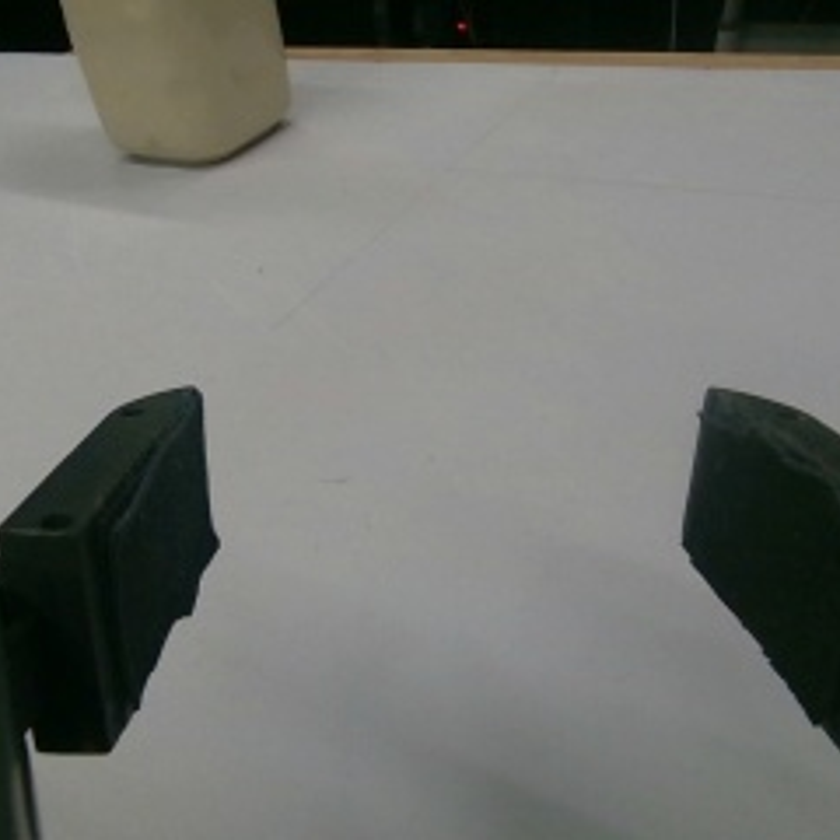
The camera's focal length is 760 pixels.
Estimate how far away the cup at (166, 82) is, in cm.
36.7
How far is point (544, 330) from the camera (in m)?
0.230
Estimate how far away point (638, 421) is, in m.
0.194
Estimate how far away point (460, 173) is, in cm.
32.8
